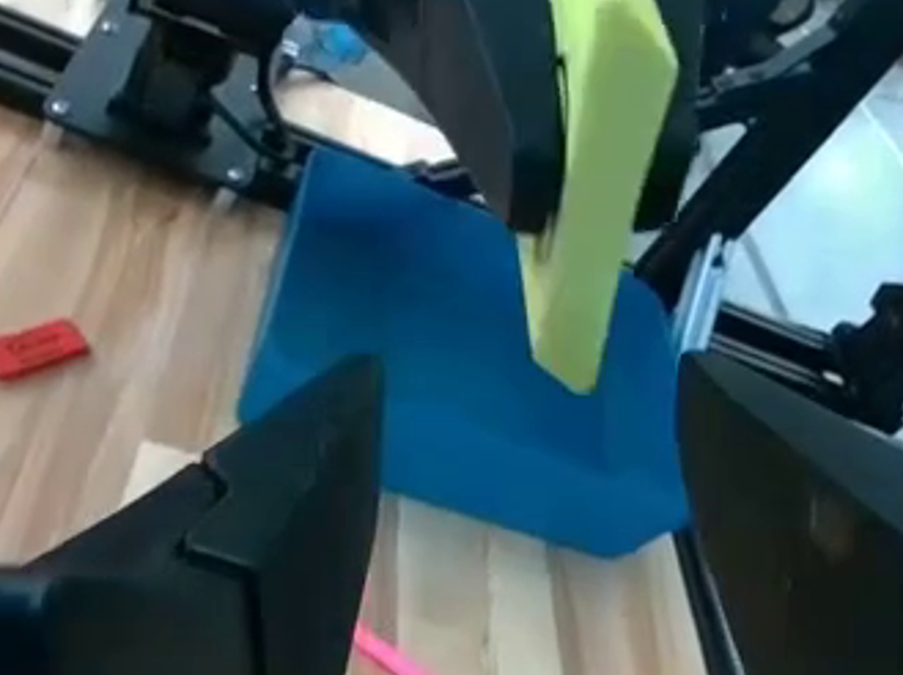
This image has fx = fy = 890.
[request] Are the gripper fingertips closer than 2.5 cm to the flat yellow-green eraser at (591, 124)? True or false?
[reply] False.
